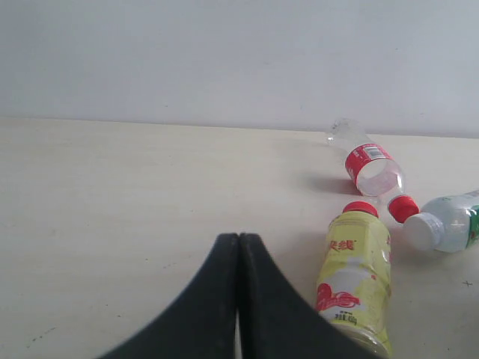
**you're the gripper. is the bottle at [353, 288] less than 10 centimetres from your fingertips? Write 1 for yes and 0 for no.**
0

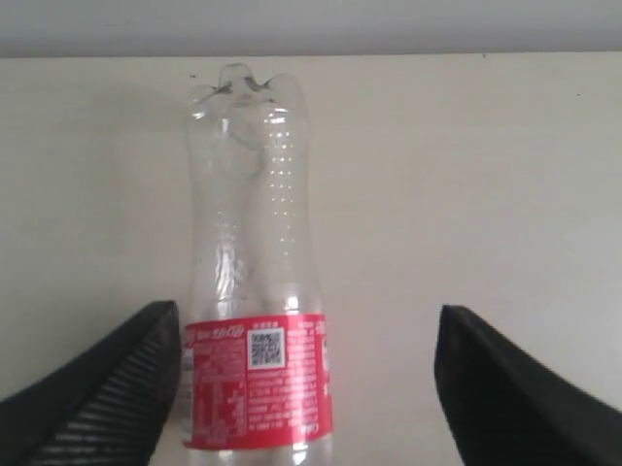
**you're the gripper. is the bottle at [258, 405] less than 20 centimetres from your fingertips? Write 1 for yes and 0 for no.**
1

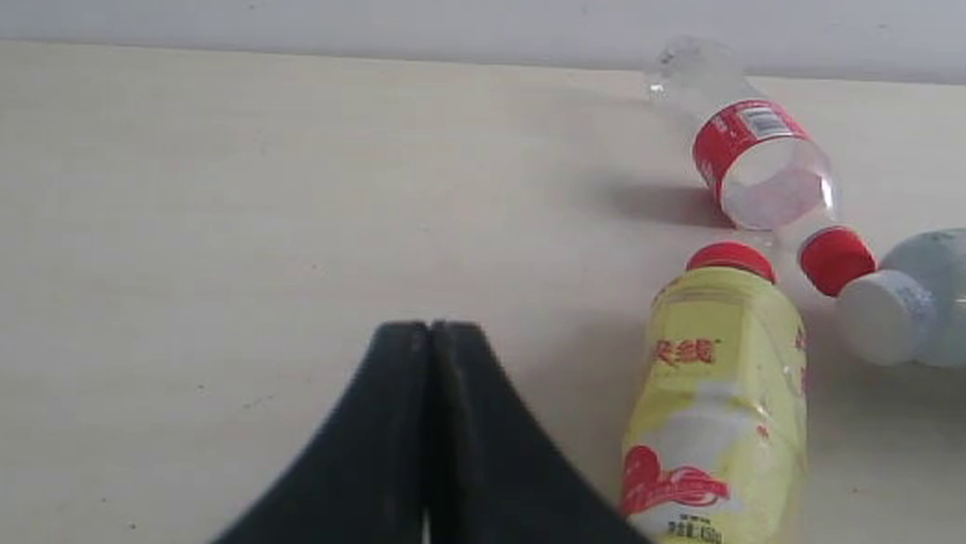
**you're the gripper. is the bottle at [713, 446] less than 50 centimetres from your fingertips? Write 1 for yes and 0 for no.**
1

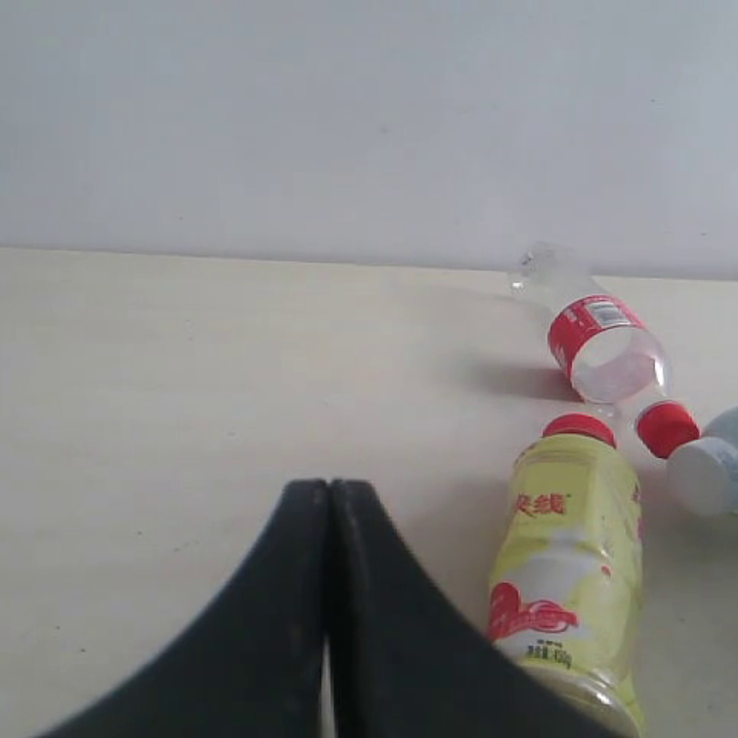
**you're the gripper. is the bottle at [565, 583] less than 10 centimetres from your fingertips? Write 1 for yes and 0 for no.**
0

